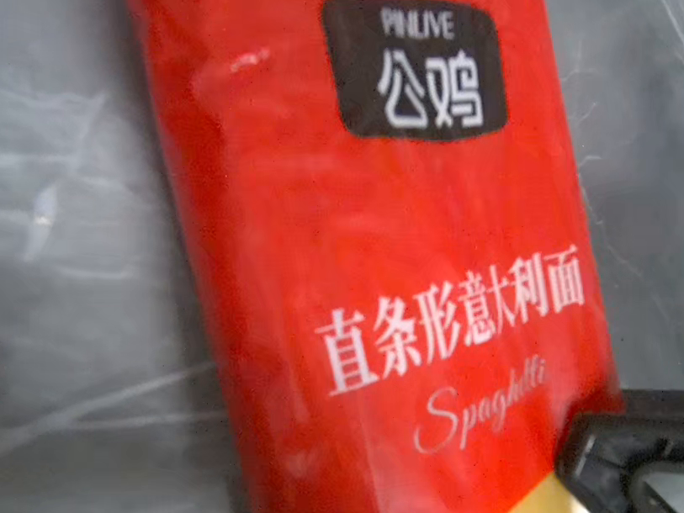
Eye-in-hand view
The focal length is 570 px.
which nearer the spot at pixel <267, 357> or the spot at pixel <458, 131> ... The spot at pixel <267, 357>
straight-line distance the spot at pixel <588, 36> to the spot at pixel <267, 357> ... 0.170 metres
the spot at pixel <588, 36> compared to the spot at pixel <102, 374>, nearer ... The spot at pixel <102, 374>
